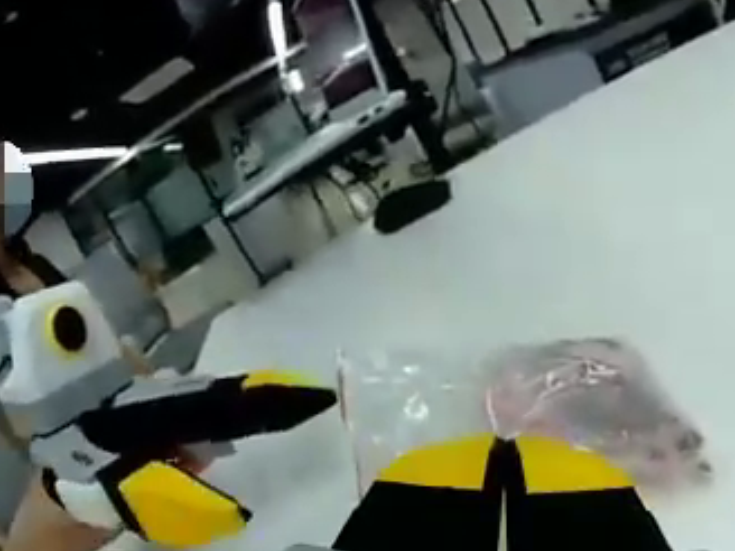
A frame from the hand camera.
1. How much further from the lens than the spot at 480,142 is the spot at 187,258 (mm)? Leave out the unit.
2425
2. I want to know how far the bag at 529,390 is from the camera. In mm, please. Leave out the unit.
142
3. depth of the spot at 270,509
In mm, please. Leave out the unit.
229
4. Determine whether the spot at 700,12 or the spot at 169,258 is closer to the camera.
spot at 700,12
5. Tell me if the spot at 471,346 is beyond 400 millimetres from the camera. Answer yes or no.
No.
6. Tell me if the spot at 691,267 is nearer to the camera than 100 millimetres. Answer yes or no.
No.
